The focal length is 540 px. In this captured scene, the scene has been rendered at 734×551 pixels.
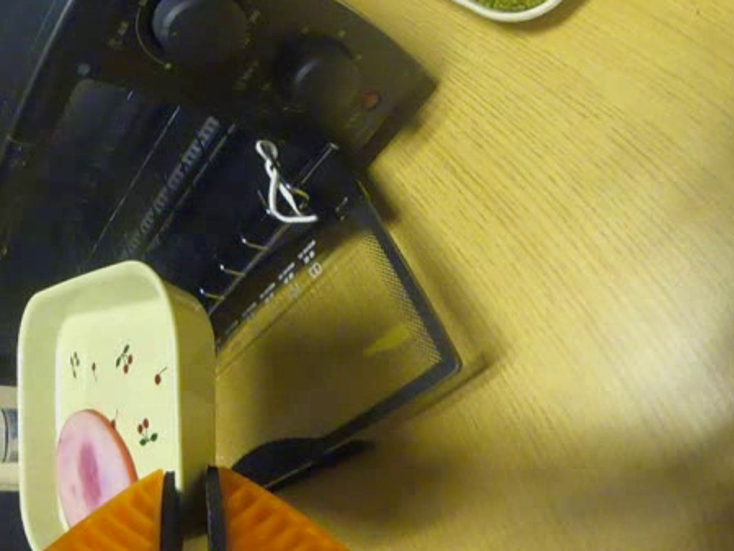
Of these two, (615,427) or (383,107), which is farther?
(383,107)

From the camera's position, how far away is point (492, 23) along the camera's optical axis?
24.1 centimetres

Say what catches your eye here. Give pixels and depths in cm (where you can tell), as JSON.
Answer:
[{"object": "table", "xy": [687, 231]}, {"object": "cream tray", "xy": [115, 362], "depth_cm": 17.7}, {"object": "black electric oven", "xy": [180, 133]}]

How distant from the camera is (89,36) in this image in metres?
0.150

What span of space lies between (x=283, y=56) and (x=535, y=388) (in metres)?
0.190

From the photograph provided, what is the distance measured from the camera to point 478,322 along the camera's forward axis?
0.241 metres

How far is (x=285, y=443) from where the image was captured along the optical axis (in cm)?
24.4

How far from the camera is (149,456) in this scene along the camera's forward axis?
0.153 metres

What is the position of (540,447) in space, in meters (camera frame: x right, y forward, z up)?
(0.081, 0.209, -0.081)

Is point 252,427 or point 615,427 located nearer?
point 615,427

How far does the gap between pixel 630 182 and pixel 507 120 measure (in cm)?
7.1

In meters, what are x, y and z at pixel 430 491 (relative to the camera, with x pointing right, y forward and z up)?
(0.039, 0.241, -0.119)

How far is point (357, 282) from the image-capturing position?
0.248 metres

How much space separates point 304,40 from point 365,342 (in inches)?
5.95

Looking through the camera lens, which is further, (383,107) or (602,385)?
(383,107)

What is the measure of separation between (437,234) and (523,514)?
0.511 ft

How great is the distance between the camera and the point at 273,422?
27.4 cm

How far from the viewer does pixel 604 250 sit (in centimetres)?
20.3
